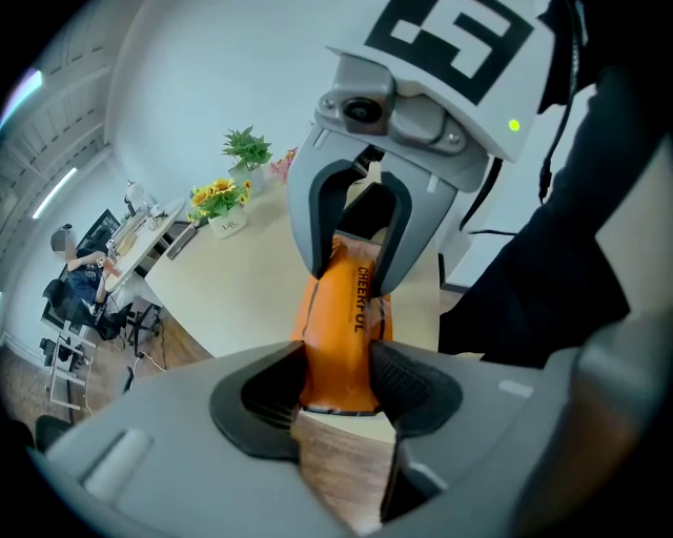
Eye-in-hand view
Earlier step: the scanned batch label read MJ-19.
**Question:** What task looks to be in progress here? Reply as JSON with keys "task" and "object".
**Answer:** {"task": "holding an item between two grippers, possibly a handover", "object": "orange package"}

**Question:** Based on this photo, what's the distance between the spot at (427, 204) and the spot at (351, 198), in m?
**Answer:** 0.449 metres.

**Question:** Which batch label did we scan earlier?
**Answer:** The batch label scanned earlier was MJ-19.

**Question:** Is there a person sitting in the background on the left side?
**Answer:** Yes, someone is seated by a desk on the left.

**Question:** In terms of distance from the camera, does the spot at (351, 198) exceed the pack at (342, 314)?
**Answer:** Yes.

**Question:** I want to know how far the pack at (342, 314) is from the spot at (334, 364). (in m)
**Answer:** 0.031 metres.

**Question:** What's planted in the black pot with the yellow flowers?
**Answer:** The pot with the yellow flowers is white, not black, and the flowers look like sunflowers.

